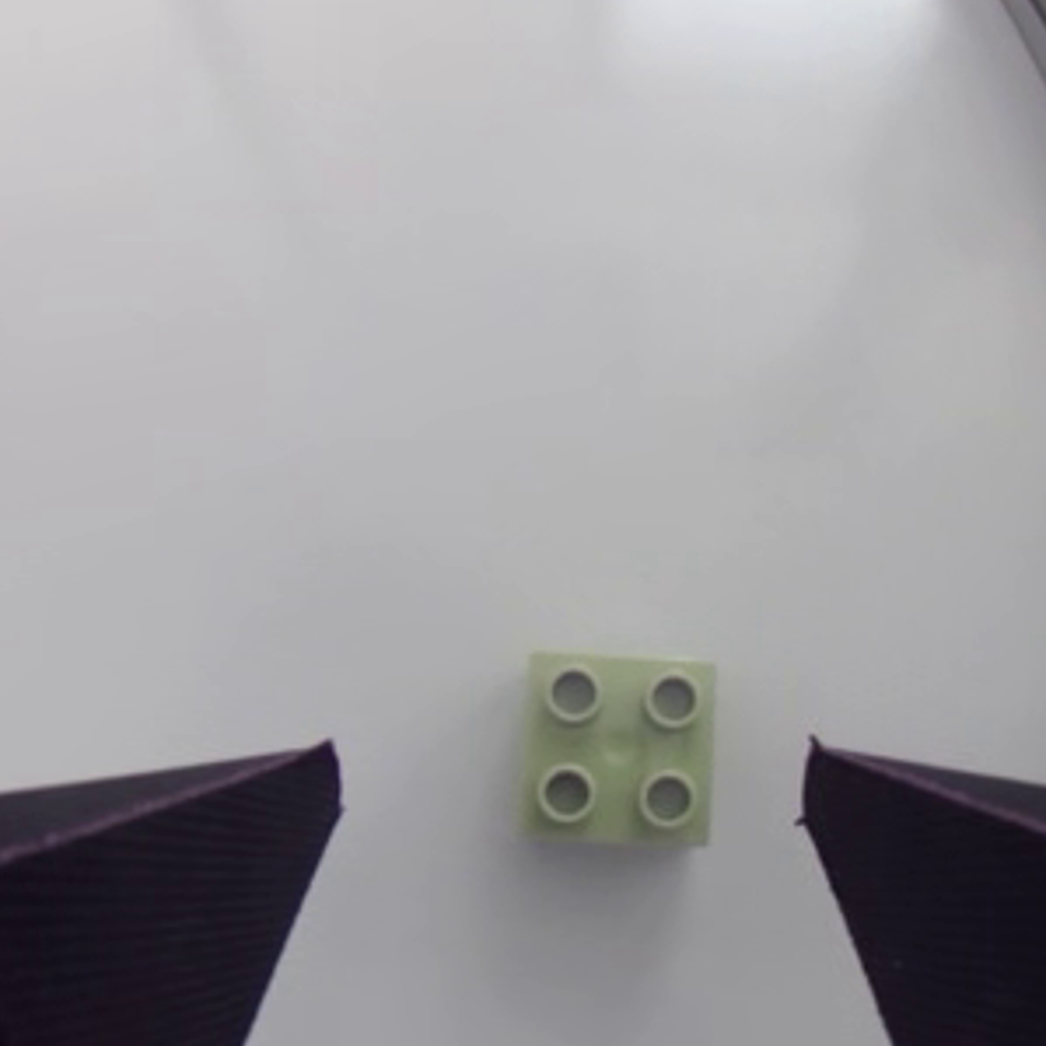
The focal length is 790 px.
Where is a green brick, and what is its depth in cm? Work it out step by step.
Pixel: (620, 711)
Endpoints: (526, 744), (711, 756)
Apparent size = sqrt((711 - 526)^2 + (756 - 744)^2) = 185 px
Actual size: about 3.0 cm
Depth = focal length * actual size / apparent size = 790 * 3.0 / 185 = 12.8 cm
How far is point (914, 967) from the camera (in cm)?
7.1
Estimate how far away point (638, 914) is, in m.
0.14
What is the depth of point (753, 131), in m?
0.19
